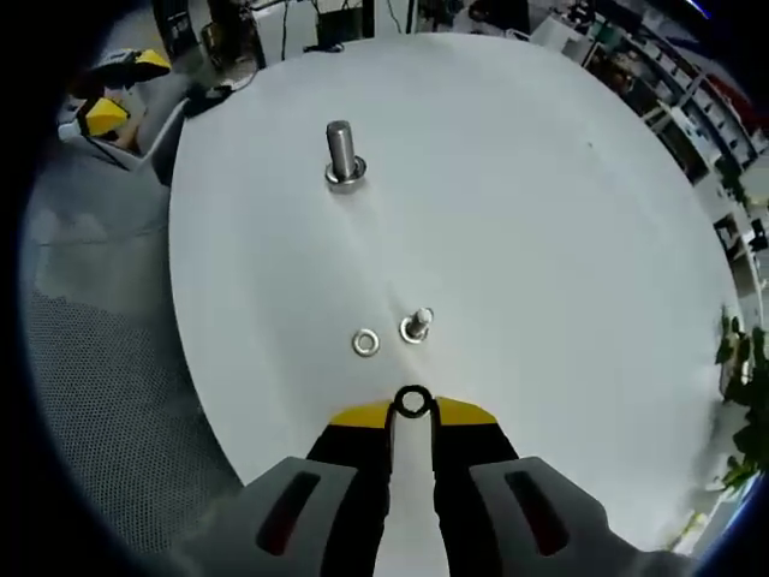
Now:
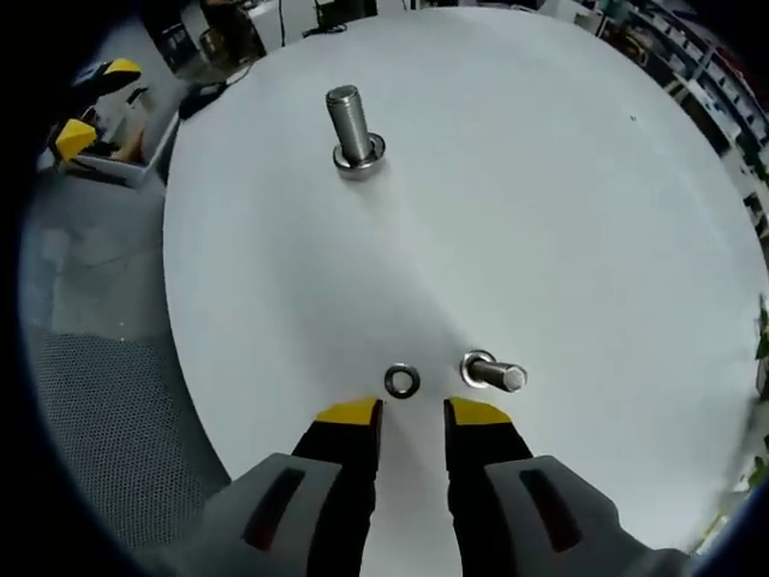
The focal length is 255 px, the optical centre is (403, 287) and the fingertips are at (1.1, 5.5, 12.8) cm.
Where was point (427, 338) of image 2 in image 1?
[392, 323]
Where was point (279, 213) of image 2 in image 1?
[277, 214]
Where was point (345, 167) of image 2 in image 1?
[333, 182]
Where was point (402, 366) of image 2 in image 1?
[366, 332]
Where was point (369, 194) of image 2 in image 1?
[352, 205]
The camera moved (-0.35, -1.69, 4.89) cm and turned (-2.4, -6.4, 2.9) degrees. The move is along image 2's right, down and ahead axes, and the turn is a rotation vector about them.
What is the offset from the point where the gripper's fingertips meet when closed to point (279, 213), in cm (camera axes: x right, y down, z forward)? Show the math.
Same point in image 1: (277, 214)
Lens distortion: too large to triangulate
Depth ≈ 16.2 cm
Right of the camera ≈ -8.9 cm
Down from the camera ≈ -5.4 cm
Offset = (right, down, depth) − fingertips = (-8.9, -5.4, 16.2) − (1.1, 5.5, 12.8) = (-10.0, -10.9, 3.4) cm
Between the fingers? no
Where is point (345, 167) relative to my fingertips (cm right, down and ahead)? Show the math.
Same point in image 1: (333, 182)
Lens distortion: too large to triangulate
Depth ≈ 15.2 cm
Right of the camera ≈ -3.8 cm
Down from the camera ≈ -7.9 cm
Offset = (right, down, depth) − fingertips = (-3.8, -7.9, 15.2) − (1.1, 5.5, 12.8) = (-4.9, -13.4, 2.4) cm
Between the fingers? no
